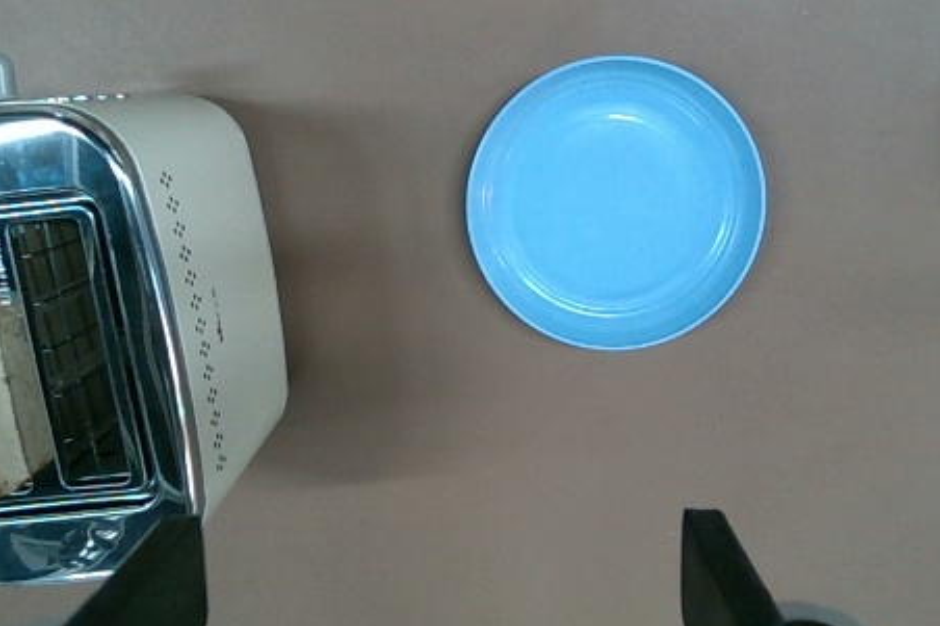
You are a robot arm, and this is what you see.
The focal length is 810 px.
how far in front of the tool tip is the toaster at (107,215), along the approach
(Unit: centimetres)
22.4
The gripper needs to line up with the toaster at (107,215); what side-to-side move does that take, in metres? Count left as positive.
0.178
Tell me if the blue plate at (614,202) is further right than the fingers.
yes
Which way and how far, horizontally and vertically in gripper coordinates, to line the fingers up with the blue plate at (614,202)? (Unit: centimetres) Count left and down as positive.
[-8.8, -4.2]
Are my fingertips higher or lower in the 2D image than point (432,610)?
higher
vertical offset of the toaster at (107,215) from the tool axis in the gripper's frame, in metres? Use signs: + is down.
-0.046
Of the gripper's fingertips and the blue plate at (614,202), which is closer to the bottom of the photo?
the gripper's fingertips
